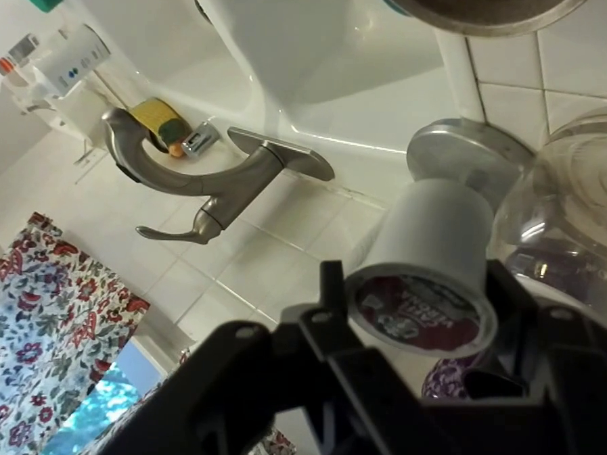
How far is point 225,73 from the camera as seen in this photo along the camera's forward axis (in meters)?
0.908

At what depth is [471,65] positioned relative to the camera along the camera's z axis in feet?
1.243

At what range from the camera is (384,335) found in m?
0.161

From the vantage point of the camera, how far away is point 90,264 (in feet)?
2.741

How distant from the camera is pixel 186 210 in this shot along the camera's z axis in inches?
35.59

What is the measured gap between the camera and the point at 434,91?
1.999ft

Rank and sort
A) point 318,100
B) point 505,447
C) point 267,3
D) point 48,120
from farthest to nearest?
point 48,120, point 318,100, point 267,3, point 505,447

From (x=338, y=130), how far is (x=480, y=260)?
0.534 meters

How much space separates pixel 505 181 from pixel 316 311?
13.33 inches

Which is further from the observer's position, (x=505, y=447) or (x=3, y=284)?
(x=3, y=284)

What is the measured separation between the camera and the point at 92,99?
1.146 m

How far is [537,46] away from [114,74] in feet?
2.922

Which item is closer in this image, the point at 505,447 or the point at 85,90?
the point at 505,447

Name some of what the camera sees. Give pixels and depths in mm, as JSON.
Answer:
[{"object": "coffee pod", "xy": [437, 228], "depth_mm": 151}]

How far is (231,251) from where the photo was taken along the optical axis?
2.574ft

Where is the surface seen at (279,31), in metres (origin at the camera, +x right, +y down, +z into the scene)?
(-0.032, -0.266, 0.674)

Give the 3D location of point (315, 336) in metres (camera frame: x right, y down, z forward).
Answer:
(0.003, 0.025, 0.116)

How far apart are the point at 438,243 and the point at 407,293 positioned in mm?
18
